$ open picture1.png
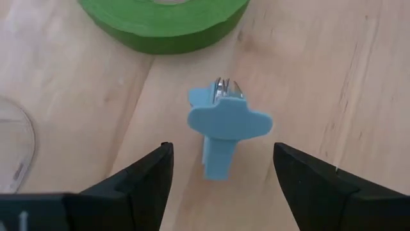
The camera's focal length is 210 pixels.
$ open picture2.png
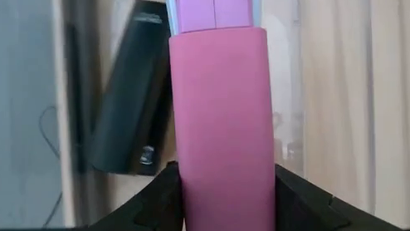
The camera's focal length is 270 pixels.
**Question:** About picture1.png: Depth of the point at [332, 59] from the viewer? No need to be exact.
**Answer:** 15 centimeters.

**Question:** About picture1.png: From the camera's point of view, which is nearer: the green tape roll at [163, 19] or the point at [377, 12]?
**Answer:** The green tape roll at [163, 19].

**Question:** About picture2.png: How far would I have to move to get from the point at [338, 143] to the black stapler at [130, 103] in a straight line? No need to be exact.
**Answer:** 14 centimeters.

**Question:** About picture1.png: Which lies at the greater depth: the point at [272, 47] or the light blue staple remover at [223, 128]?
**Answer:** The point at [272, 47].

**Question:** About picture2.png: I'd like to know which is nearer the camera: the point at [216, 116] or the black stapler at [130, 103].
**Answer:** The point at [216, 116].

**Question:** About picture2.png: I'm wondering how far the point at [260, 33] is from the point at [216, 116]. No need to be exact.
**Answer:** 3 centimeters.

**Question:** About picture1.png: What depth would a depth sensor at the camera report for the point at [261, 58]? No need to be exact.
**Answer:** 15 centimeters.

